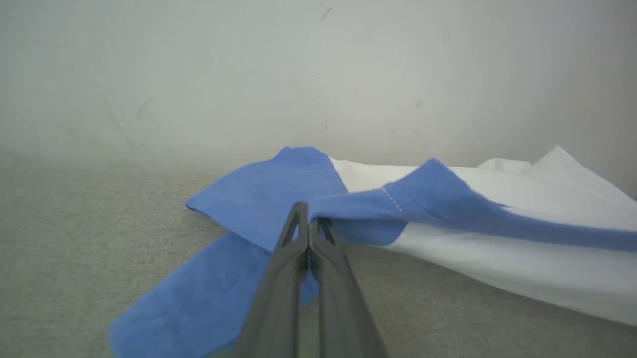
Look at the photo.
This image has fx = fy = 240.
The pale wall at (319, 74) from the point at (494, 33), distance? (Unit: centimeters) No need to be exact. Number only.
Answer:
20
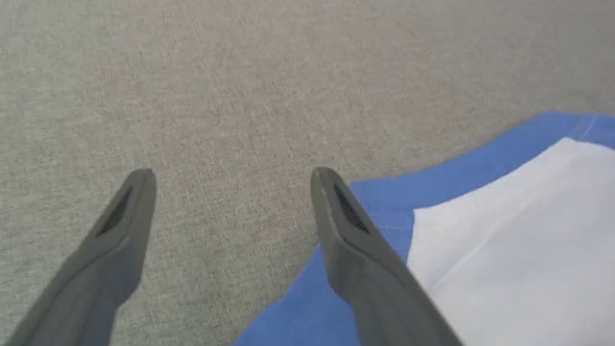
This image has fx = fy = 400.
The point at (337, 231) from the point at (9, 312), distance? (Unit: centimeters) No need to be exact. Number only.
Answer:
14
